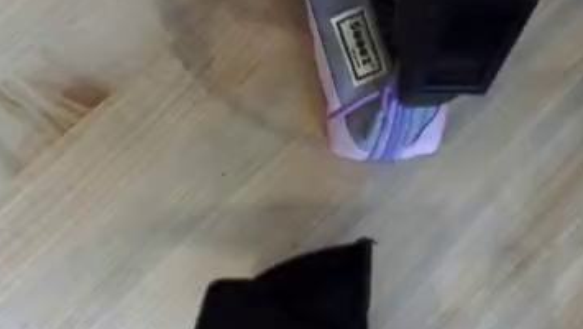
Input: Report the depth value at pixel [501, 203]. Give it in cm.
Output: 37.3 cm
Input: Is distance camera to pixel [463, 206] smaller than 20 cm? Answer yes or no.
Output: No
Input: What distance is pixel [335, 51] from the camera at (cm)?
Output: 33.0 cm
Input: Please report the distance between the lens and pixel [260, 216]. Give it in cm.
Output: 36.8 cm
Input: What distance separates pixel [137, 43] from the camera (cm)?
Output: 37.9 cm
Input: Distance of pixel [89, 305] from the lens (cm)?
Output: 36.0 cm
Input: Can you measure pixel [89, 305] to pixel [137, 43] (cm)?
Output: 15.6 cm
